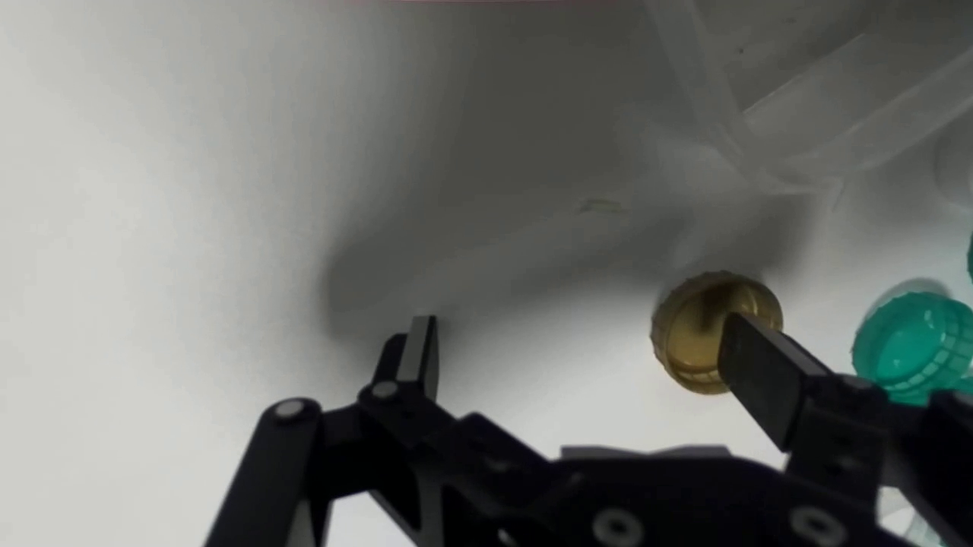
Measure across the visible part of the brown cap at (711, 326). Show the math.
Actual span ≈ 4.0 cm
Endpoints: (669, 374), (753, 279)
Span in pixels = √((753 - 669)² + (374 - 279)²) = 127 px
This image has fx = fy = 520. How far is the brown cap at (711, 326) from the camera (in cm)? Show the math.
Distance from the camera = focal length · actual span / span in pixels = 520 · 4.0 / 127 = 16.4 cm
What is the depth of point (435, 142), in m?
0.139
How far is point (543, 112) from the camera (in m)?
0.141
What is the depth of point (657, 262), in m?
0.161
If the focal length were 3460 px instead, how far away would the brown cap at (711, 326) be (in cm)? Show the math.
Distance from the camera = focal length · actual span / span in pixels = 3460 · 4.0 / 127 = 109.0 cm
